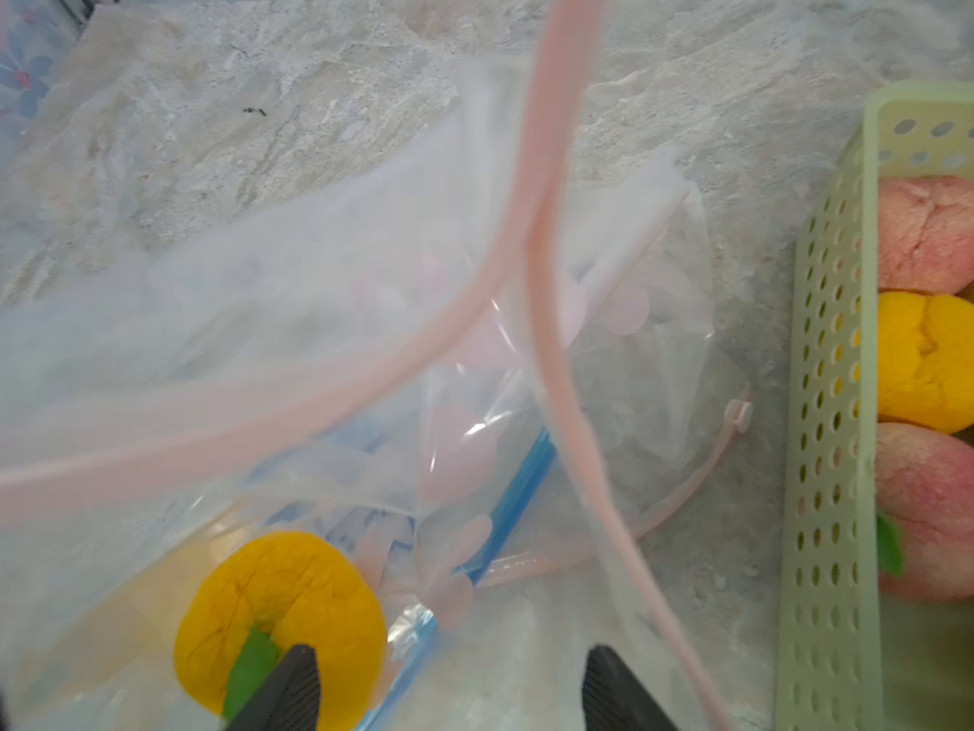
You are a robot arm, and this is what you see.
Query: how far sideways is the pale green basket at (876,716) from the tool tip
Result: right 13.5 cm
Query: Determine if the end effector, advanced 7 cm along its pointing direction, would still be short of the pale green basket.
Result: nope
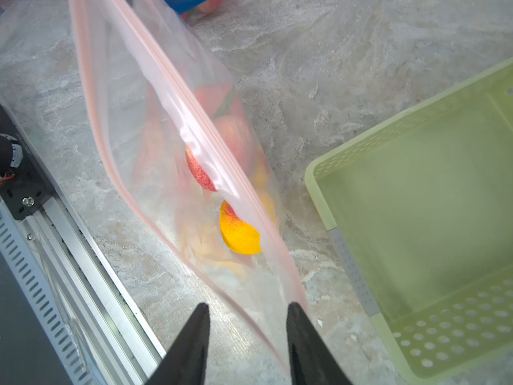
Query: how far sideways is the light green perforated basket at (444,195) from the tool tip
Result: right 25.2 cm
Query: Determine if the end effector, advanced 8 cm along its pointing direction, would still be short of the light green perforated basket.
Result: yep
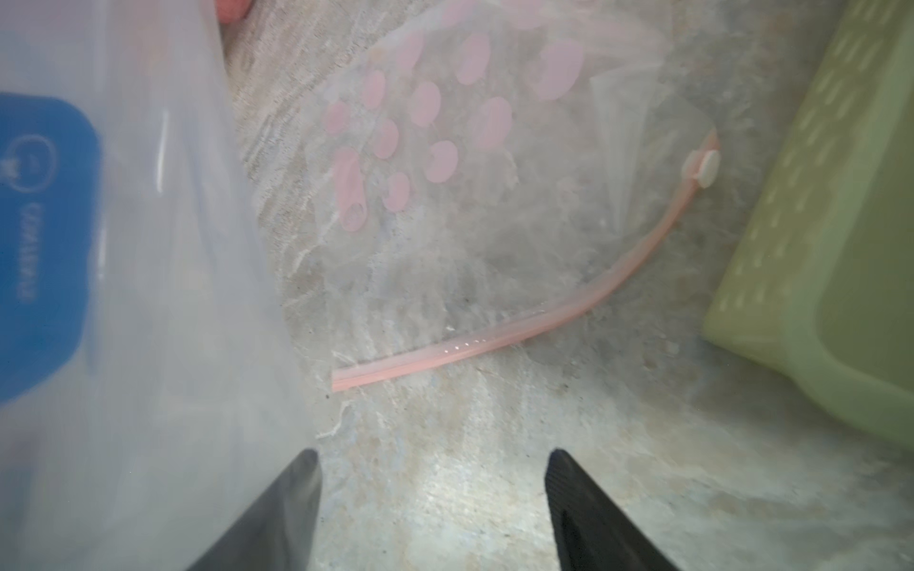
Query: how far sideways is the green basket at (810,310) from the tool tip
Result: right 9.2 cm
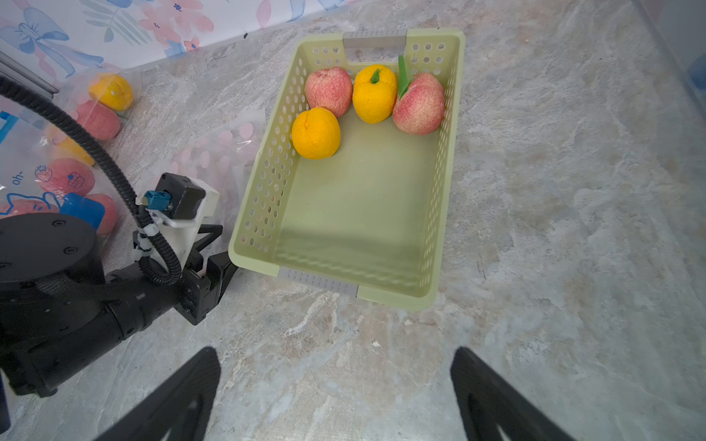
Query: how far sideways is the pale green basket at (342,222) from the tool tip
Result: right 0.4 cm
